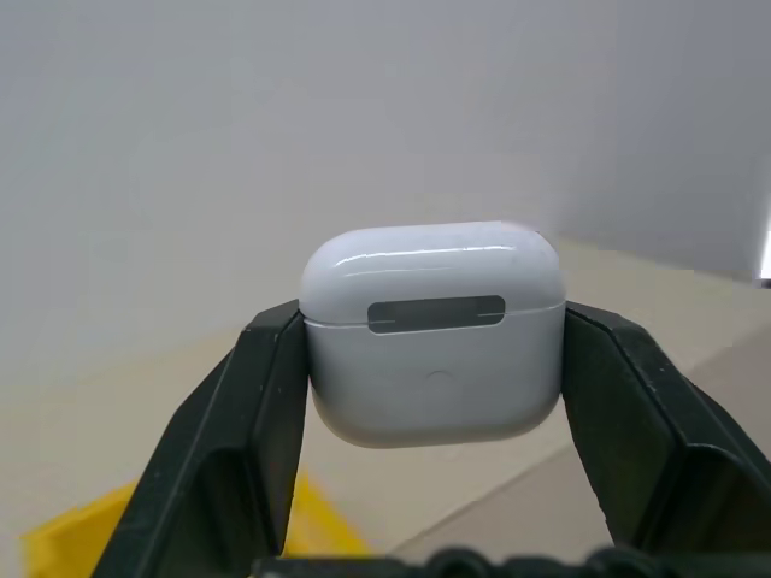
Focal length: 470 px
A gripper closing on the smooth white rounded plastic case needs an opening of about 5 centimetres.
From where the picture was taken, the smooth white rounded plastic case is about 9 centimetres away.
